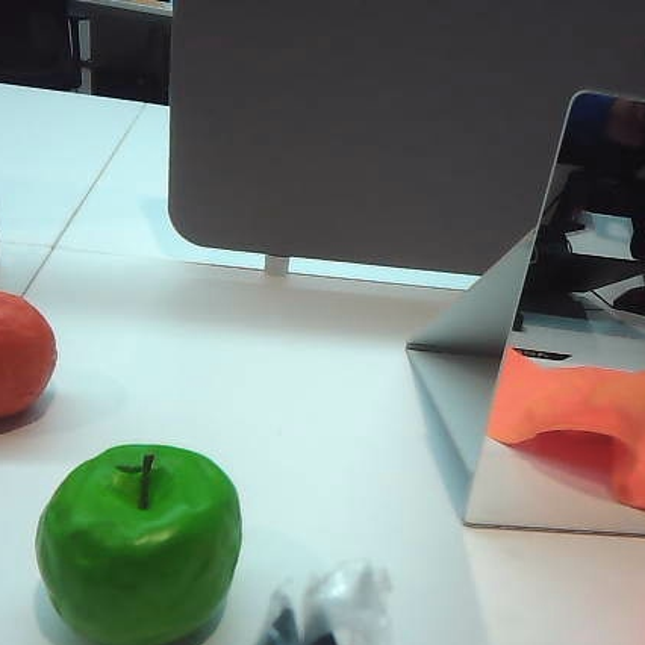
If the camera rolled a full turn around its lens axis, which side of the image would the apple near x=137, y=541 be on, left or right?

left

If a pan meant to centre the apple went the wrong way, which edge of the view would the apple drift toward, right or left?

left

